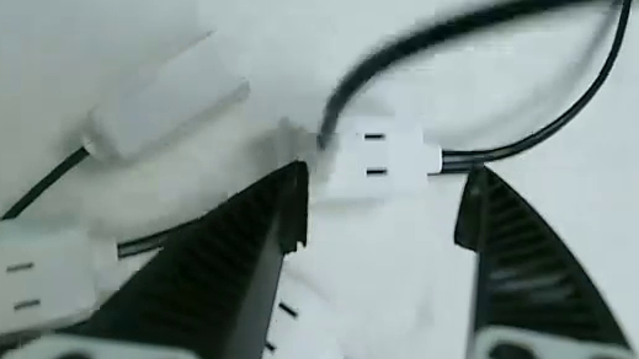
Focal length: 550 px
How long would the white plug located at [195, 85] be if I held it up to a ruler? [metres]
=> Around 0.050 metres
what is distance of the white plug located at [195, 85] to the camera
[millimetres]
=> Around 172 millimetres
